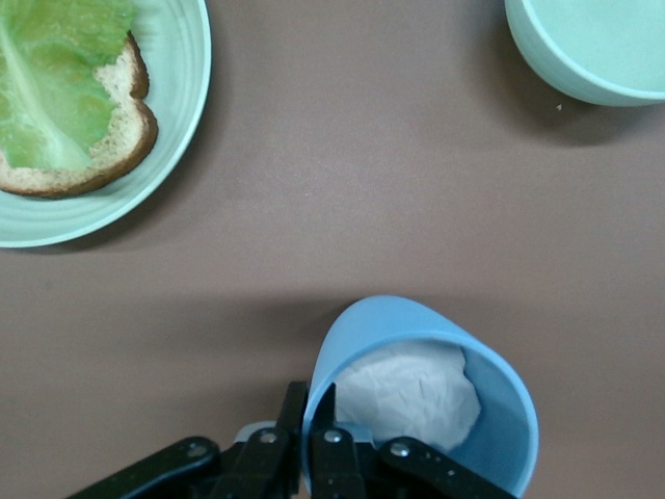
| deeper of pixel <514, 74> and pixel <245, 465> | Pixel <514, 74> |
| depth reading for pixel <481, 152> | 0.23 m |
| pixel <445, 257> depth from viewpoint | 0.23 m |
